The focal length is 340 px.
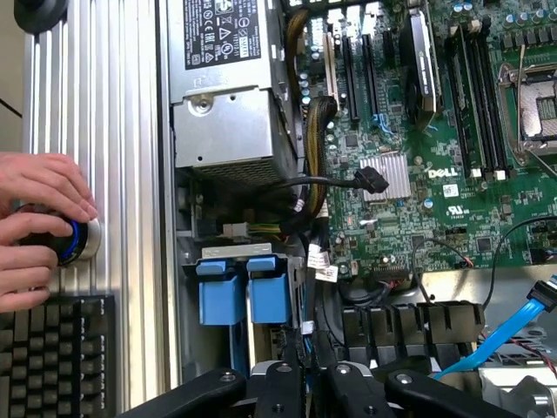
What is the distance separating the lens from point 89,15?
0.447 meters

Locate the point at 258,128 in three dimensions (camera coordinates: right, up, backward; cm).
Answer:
(-1.2, 5.2, -21.0)

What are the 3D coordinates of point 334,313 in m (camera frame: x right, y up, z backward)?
(0.057, -0.101, -0.341)

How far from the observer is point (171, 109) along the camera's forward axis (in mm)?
221

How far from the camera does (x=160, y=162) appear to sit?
8.38 inches

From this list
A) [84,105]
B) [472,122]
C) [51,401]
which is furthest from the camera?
[84,105]

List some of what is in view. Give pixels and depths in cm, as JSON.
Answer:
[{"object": "keyboard", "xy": [52, 357], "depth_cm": 35.5}]

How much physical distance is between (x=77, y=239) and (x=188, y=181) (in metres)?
0.220

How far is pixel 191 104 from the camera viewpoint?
220mm

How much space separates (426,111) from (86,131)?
0.392 metres

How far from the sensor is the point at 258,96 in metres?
0.212

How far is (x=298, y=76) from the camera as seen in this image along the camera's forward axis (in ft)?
1.195

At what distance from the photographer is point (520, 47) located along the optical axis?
1.082 feet

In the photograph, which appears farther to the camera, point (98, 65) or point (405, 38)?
point (98, 65)

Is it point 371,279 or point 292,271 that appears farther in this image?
point 371,279

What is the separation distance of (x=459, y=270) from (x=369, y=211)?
106 millimetres

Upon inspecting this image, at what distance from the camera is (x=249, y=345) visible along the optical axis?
0.690ft

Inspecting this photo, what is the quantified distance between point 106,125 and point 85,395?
307mm
